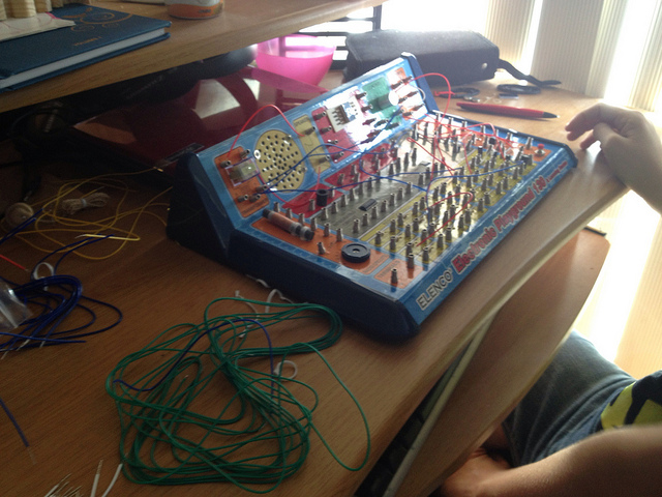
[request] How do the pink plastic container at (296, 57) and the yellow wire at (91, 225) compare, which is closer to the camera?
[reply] yellow wire
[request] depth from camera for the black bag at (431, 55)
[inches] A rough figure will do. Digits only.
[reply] 37
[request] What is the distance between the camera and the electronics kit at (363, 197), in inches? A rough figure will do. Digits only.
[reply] 26
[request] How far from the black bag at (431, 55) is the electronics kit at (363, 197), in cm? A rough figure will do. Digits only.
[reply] 37
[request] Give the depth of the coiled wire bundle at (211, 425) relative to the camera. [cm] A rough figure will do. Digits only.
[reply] 50
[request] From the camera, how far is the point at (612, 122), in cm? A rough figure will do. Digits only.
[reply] 81
